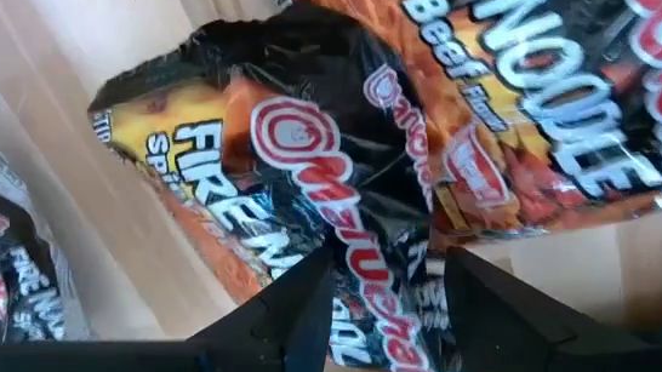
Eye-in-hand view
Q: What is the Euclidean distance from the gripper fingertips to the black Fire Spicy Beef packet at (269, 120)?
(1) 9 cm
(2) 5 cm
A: (2) 5 cm
